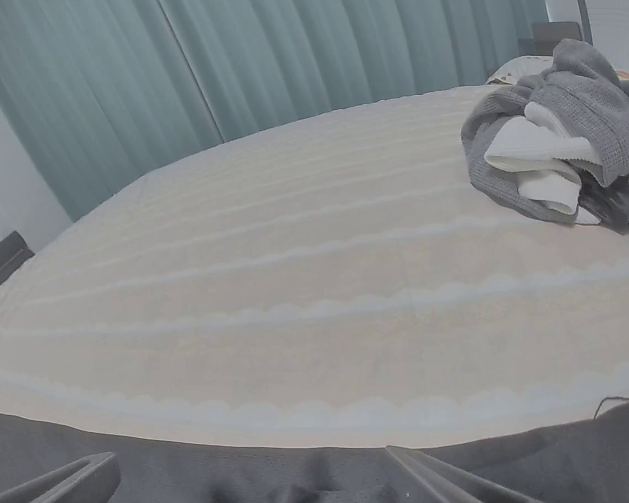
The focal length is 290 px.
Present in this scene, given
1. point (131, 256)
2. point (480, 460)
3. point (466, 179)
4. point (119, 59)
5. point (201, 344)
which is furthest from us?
point (119, 59)

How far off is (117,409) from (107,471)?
0.119m

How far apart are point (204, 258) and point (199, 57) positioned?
152.7 cm

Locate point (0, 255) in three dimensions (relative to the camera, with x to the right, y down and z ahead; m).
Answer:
(-2.195, -0.110, 1.292)

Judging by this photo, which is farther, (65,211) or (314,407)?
(65,211)

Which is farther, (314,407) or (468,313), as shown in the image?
(468,313)

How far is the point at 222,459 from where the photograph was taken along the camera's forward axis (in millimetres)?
109

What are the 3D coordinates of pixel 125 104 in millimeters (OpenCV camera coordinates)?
(-1077, -963, 1457)

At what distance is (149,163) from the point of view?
1.658 metres

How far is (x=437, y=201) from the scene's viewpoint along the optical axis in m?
0.285

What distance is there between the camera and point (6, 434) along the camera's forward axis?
4.72 inches

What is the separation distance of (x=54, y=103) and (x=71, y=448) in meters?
2.394

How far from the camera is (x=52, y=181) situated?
175.9cm

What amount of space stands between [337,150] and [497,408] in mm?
496

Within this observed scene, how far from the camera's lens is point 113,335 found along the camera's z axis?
219mm

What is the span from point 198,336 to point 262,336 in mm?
53

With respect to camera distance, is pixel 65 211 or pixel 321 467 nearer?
pixel 321 467

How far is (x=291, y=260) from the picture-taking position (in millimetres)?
254

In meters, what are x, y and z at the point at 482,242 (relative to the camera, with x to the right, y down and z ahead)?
(0.130, -0.011, 0.217)

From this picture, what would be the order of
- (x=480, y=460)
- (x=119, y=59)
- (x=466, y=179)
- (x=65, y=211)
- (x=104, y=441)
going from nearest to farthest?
1. (x=480, y=460)
2. (x=104, y=441)
3. (x=466, y=179)
4. (x=119, y=59)
5. (x=65, y=211)

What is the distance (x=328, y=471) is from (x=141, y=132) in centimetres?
198.3

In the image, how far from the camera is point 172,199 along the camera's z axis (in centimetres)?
59.6

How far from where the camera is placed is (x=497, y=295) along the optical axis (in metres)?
0.171
